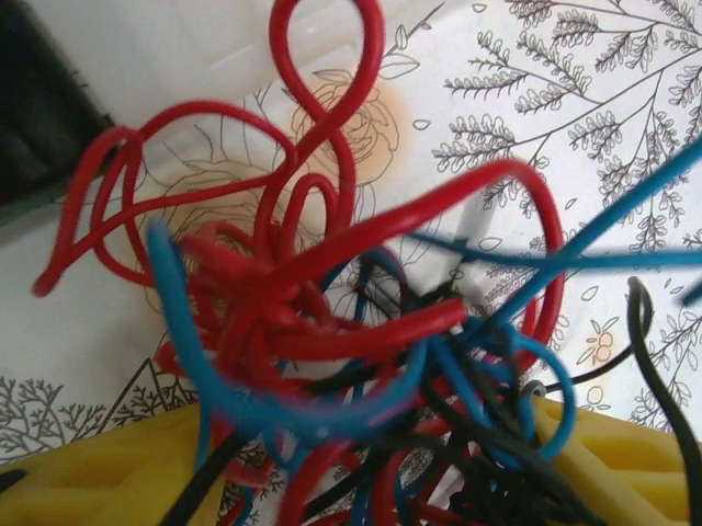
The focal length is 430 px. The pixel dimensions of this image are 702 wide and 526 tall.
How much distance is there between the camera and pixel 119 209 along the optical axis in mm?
92

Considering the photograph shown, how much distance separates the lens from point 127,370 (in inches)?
3.67

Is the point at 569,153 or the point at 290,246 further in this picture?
the point at 569,153

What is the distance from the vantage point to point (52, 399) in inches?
3.52

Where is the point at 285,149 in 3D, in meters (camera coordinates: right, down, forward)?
(-0.015, -0.025, 0.095)

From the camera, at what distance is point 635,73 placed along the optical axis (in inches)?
5.12

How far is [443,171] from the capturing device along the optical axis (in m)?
0.113

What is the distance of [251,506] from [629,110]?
15.3 cm

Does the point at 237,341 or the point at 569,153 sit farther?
the point at 569,153

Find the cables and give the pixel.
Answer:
(329, 329)

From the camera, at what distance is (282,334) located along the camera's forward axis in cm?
6.1

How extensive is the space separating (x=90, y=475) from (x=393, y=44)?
11.3cm

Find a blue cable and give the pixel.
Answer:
[634, 201]

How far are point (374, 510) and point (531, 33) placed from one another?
0.419 feet

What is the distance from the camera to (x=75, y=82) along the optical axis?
0.088m

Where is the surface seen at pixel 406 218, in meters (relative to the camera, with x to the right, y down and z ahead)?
(0.007, -0.006, 0.055)

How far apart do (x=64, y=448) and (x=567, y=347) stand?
0.123m

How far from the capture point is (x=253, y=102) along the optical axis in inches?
3.93

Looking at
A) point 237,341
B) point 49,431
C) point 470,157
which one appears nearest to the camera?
point 237,341
